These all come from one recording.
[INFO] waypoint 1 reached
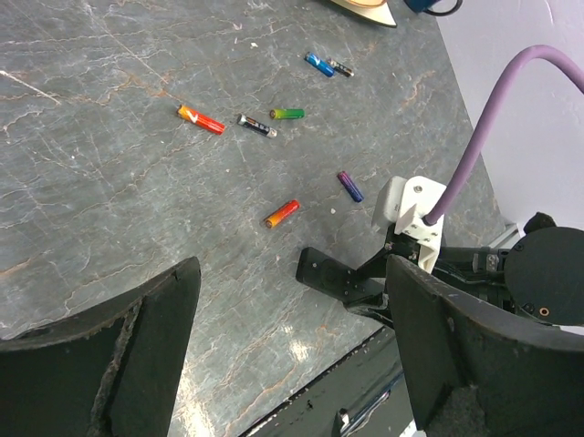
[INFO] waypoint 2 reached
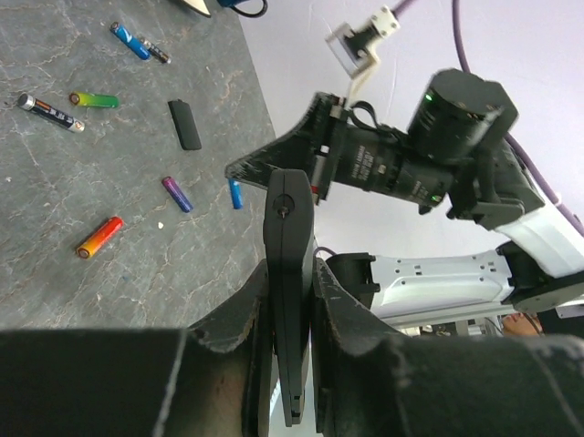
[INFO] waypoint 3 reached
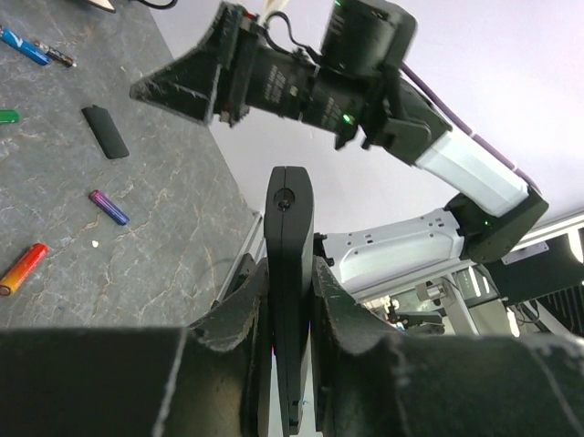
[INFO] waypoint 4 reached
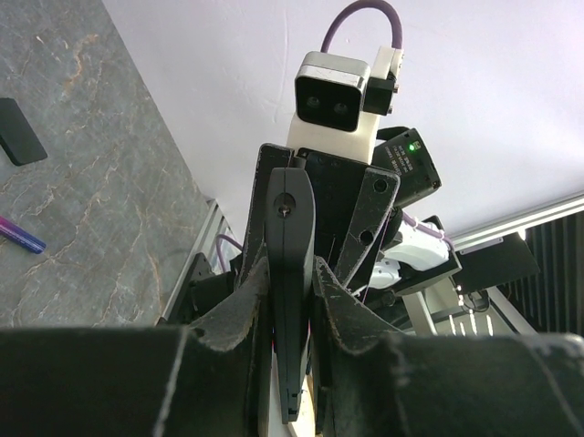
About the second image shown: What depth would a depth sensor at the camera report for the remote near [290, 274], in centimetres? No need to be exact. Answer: 10
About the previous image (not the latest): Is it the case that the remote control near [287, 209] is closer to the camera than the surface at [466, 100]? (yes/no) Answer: Yes.
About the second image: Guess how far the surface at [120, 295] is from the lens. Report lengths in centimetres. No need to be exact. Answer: 28
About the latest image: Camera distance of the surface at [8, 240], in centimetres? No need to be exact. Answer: 27
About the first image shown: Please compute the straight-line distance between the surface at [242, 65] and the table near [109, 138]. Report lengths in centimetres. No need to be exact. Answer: 16
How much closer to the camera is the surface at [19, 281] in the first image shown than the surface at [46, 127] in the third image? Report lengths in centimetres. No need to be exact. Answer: 9
